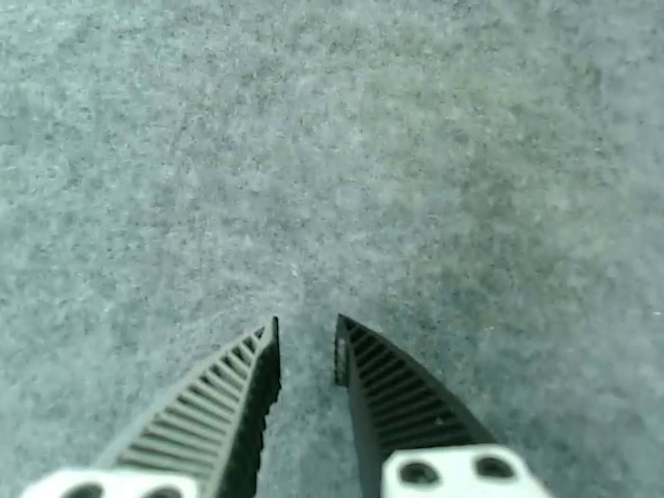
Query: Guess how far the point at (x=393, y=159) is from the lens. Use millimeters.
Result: around 142 mm
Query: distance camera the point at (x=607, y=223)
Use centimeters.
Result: around 14.0 cm
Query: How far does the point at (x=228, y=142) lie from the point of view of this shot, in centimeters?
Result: around 14.2 cm
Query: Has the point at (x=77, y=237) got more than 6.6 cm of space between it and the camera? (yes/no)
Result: yes
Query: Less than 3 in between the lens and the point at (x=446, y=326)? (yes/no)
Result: no
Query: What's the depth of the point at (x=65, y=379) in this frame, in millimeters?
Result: around 123 mm
